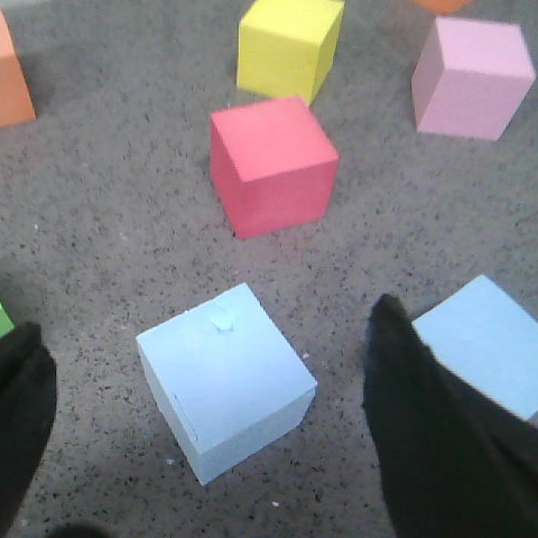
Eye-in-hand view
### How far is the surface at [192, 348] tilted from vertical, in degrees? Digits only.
89

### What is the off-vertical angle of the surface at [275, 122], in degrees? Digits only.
89

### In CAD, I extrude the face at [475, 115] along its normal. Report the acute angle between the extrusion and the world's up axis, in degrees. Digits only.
89

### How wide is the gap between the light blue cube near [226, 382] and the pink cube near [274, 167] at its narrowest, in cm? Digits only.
6.7

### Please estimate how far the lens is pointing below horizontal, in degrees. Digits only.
57

